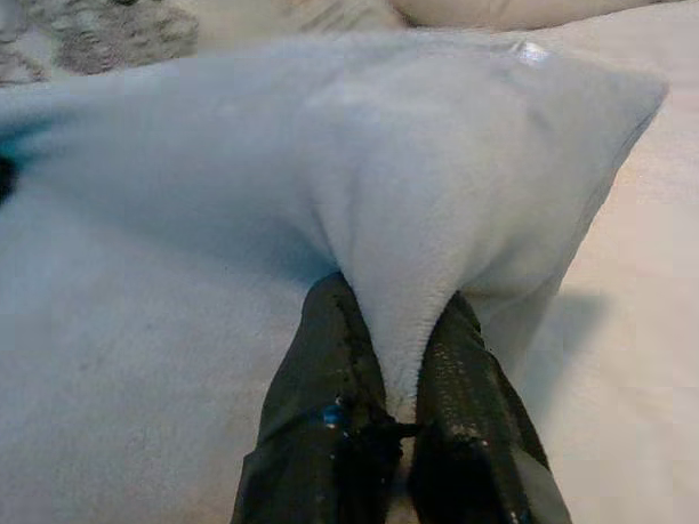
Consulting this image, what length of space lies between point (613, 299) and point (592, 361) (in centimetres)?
6.6

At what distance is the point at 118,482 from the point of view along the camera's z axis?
0.276 ft

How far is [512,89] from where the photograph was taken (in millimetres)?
124

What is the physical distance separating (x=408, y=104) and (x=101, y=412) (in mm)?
88

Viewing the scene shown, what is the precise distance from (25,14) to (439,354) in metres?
0.408

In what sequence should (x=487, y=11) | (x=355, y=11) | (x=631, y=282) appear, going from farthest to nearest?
(x=487, y=11) > (x=355, y=11) > (x=631, y=282)

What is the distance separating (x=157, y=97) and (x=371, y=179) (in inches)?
3.01

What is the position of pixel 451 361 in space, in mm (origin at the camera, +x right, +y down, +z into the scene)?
(14, 14, 65)

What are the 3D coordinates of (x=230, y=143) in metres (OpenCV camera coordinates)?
(-0.029, -0.029, 0.111)

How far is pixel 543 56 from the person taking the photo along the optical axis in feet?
0.501

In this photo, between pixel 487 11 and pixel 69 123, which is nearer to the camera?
pixel 69 123

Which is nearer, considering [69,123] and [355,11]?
[69,123]

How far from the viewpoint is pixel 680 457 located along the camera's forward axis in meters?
0.259

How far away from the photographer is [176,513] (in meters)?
0.081

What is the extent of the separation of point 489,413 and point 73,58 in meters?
0.418

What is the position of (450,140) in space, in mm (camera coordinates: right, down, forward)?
(18, -22, 83)

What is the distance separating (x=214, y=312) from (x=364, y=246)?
48mm

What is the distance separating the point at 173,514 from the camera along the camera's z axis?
8.1 centimetres

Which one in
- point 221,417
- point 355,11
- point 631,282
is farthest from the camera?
point 355,11

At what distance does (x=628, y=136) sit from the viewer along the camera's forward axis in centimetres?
17.8

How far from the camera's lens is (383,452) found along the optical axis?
2.51 inches

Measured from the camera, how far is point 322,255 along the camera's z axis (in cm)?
9.9

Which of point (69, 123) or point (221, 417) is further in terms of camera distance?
point (69, 123)
